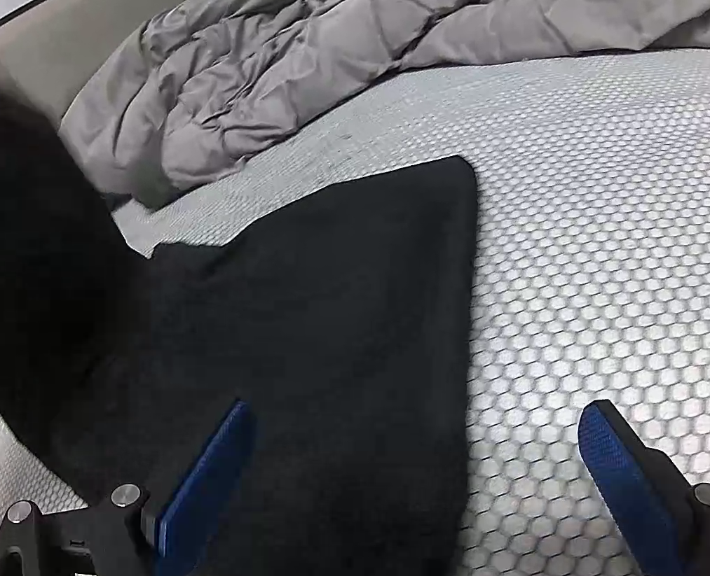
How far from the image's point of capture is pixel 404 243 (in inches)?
10.40

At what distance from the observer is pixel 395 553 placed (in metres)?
0.146

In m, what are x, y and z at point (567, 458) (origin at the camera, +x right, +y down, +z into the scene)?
(0.084, 0.070, 0.152)

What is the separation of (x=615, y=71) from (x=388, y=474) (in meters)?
0.422

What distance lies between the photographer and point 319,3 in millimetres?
683

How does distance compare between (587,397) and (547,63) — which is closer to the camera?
(587,397)

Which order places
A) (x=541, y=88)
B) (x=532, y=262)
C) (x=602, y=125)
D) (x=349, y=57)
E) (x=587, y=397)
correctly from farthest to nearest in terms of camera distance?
1. (x=349, y=57)
2. (x=541, y=88)
3. (x=602, y=125)
4. (x=532, y=262)
5. (x=587, y=397)

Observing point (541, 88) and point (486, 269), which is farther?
point (541, 88)

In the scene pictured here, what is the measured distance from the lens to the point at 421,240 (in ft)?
0.861

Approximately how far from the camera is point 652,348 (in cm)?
16.5

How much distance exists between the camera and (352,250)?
0.927 ft

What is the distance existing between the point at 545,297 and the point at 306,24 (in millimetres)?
650

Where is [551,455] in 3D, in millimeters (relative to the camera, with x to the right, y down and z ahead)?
(79, 69, 157)

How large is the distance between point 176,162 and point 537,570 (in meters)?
0.687

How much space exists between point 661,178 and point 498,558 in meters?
0.251

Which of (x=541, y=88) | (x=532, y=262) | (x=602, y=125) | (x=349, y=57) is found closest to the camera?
(x=532, y=262)

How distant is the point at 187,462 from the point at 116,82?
3.355 feet

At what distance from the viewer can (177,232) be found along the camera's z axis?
554mm

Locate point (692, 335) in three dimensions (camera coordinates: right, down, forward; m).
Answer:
(0.155, 0.022, 0.158)

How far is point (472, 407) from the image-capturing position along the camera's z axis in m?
0.190

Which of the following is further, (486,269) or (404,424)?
(486,269)

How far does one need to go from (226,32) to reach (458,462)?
33.70 inches

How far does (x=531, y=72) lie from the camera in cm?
41.8
